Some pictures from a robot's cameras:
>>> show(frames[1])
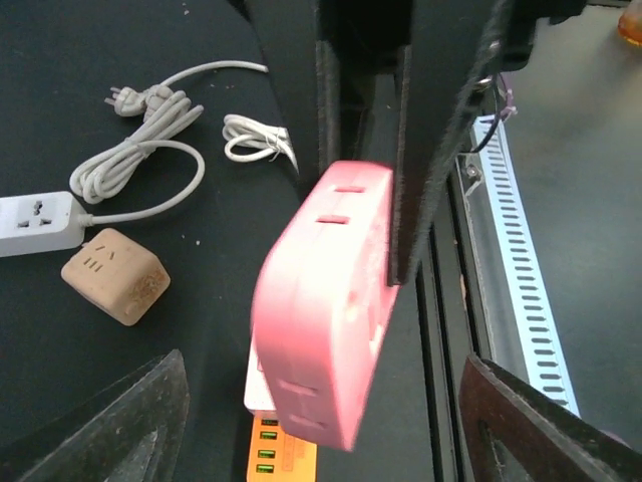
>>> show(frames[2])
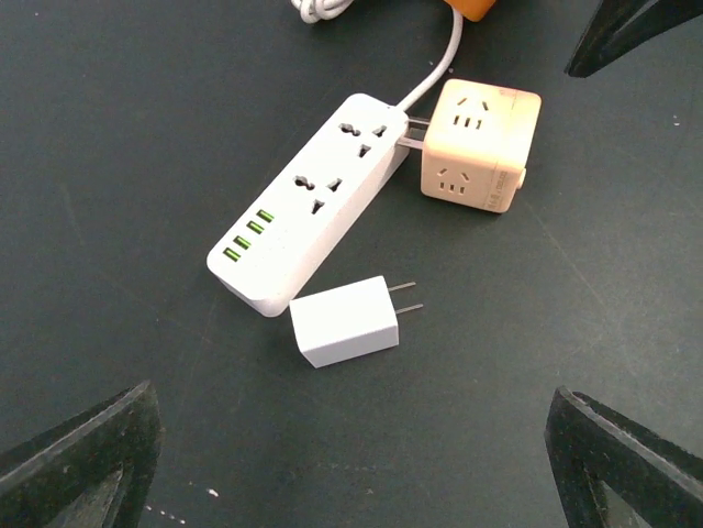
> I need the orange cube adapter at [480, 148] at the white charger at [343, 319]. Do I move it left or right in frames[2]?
Left.
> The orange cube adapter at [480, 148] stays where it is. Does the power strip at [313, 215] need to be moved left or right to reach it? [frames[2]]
Right.
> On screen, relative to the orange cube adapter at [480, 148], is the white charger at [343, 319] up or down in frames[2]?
Down.
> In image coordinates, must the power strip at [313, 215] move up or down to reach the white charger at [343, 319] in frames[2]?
Down.
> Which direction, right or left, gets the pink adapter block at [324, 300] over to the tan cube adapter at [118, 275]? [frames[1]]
Left.
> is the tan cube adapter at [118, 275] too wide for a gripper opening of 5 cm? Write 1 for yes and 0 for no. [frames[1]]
1
